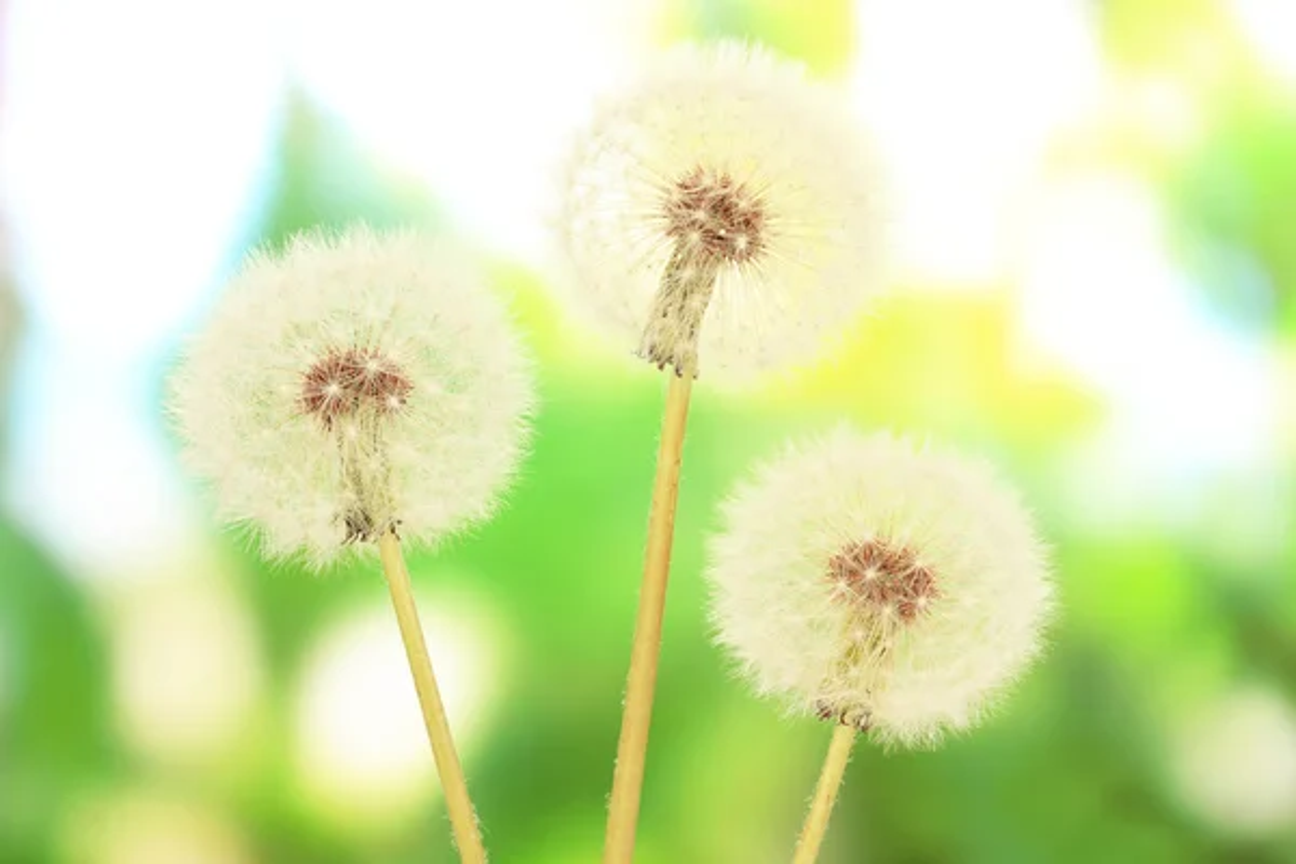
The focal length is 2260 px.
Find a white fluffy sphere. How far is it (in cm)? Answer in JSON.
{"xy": [353, 396], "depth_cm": 28.1}
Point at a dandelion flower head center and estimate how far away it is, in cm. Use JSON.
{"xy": [353, 385], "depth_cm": 28.2}
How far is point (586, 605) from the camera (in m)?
0.356
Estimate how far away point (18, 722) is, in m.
0.354
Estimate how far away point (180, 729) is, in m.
0.353
